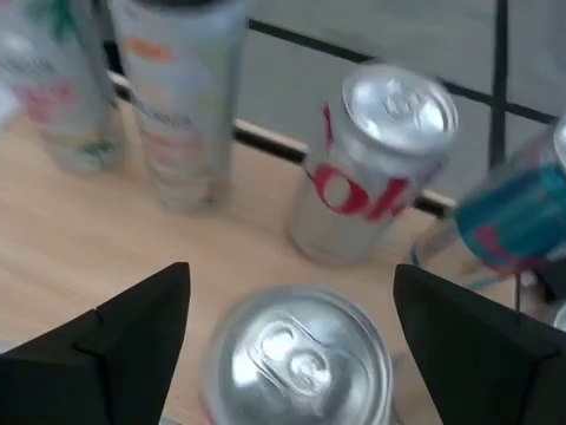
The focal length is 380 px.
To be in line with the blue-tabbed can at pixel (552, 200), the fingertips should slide 4.6 inches to the right.
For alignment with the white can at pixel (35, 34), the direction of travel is left.
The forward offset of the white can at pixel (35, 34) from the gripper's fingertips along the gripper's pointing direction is 4.1 inches.
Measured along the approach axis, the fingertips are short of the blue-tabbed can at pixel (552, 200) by 2.4 inches.
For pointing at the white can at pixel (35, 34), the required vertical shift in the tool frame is up.
